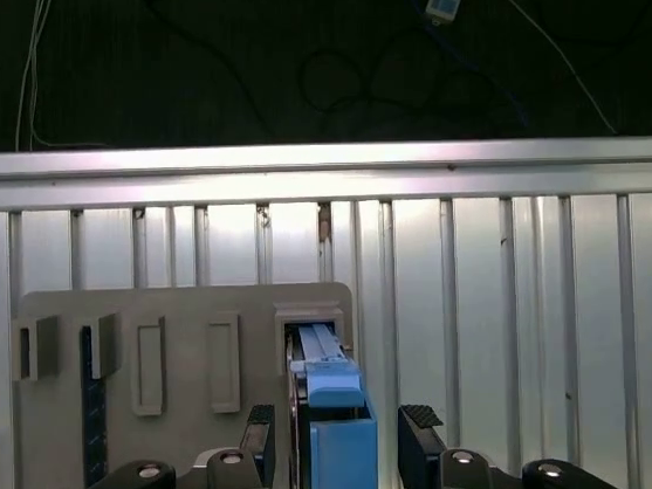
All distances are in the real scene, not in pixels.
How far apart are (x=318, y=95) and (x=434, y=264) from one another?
0.92 m

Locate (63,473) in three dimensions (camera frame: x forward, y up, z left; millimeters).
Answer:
(278, -142, 162)

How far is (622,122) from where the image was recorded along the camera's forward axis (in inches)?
46.88

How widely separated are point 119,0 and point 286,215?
3.667ft

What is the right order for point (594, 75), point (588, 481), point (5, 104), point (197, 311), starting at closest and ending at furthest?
point (588, 481) < point (197, 311) < point (5, 104) < point (594, 75)

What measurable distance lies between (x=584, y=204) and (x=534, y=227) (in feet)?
0.12

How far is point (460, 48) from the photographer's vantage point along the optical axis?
3.816ft

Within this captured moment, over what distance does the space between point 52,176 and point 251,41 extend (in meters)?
0.96

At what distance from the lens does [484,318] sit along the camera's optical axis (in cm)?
30.7

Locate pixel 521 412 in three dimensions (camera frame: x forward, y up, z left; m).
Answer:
(0.306, -0.110, -0.128)

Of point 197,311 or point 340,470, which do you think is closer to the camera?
point 340,470

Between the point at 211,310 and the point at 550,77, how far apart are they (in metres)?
1.19

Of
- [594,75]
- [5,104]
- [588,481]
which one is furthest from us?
[594,75]

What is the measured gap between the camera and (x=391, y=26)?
1.15m

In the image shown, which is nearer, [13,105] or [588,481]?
[588,481]

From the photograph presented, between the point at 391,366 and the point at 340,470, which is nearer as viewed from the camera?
the point at 340,470

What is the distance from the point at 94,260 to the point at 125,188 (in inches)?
1.97

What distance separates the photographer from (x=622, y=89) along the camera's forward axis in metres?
1.19

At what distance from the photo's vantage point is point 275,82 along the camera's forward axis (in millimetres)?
1135

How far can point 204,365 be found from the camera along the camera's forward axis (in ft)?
0.92

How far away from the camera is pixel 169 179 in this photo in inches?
11.64

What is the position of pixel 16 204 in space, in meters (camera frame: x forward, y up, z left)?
(0.287, 0.026, 0.198)

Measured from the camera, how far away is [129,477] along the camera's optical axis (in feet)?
0.33
